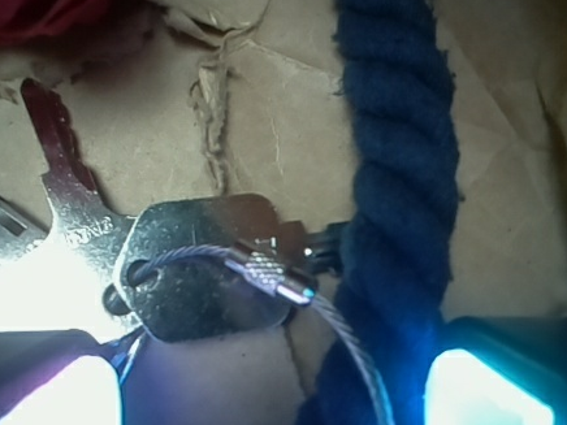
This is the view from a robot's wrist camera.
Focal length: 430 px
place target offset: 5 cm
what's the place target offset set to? The place target offset is 5 cm.
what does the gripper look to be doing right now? It seems to be reaching toward the keys and rope, maybe to pick one up, but the photo doesn't make it certain.
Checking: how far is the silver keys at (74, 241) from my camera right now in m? Somewhere near 0.073 m.
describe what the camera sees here A close-up of silver keys on a twisted wire loop beside a thick dark blue rope, on crumpled brown paper or cardboard, with bright glare near the bottom corners.
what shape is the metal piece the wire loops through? It's roughly a rectangle with its corners cut off.
